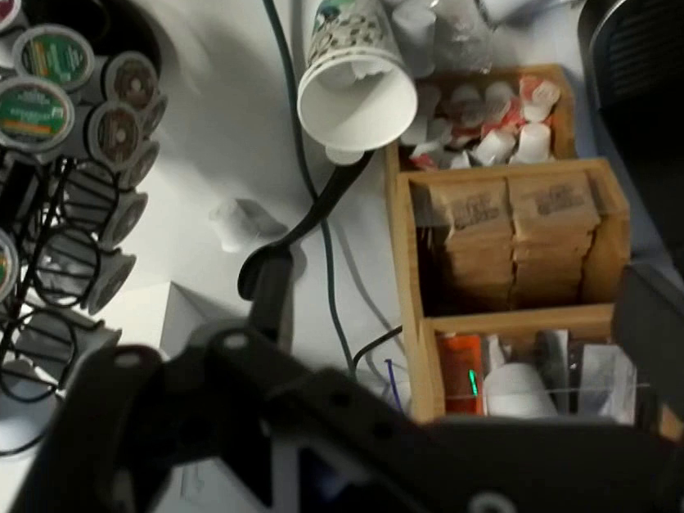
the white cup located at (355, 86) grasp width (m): 0.081
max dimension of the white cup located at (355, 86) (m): 0.126
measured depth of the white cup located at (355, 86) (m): 0.479
